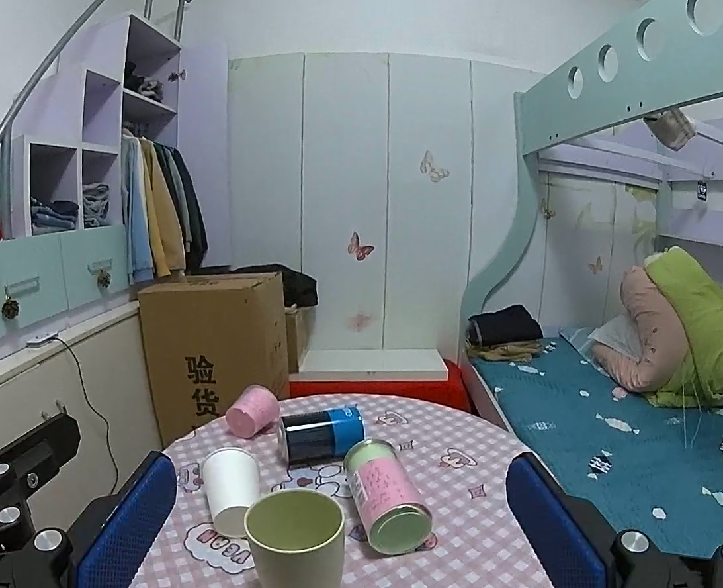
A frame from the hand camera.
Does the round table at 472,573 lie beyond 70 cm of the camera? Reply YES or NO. NO
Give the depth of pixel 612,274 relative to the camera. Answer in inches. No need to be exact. 74 in
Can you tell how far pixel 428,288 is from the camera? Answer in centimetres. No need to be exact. 195 cm
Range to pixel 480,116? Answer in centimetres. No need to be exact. 179 cm
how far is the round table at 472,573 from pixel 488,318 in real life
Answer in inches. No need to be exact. 60 in
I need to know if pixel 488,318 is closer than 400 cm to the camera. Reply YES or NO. YES
